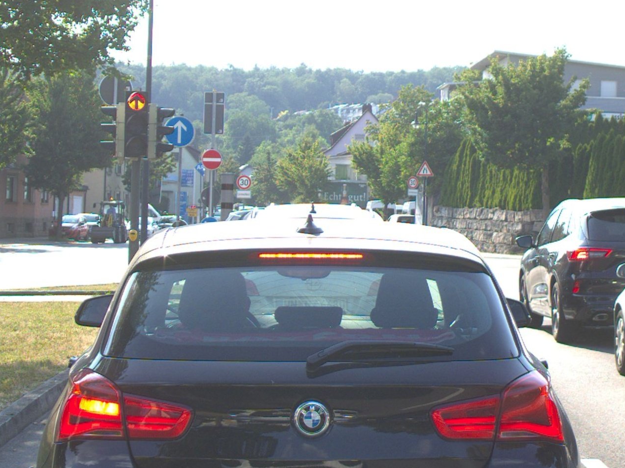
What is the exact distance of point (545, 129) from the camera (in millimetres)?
61607

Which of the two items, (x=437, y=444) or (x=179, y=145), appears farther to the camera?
(x=179, y=145)

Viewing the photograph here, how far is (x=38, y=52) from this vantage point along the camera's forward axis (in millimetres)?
16947

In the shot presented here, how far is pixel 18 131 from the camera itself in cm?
7690

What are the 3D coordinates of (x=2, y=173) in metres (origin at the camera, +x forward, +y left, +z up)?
(77.14, 14.17, 2.74)

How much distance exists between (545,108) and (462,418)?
56.9 m

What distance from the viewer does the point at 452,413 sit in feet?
16.0

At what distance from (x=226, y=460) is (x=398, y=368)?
57 cm

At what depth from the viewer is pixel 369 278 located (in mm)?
5253

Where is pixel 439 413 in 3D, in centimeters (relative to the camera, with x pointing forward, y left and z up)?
(488, -37, -51)

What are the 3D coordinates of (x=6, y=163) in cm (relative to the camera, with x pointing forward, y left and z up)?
(7698, 1394, 321)

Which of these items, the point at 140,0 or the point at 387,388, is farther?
the point at 140,0

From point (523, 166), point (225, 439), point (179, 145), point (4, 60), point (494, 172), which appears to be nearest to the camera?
point (225, 439)

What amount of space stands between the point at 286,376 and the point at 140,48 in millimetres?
12324

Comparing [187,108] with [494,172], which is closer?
[187,108]

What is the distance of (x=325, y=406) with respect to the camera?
4893 millimetres

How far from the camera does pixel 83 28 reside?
19.5m

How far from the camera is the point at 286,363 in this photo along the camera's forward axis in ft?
16.4

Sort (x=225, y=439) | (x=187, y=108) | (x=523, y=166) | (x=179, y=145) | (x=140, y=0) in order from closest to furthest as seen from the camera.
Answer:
(x=225, y=439), (x=140, y=0), (x=179, y=145), (x=187, y=108), (x=523, y=166)

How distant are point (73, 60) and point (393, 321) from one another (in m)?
12.2

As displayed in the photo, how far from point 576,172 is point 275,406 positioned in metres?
60.7

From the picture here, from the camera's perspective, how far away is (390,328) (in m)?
5.48

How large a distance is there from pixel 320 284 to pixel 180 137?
27.3m
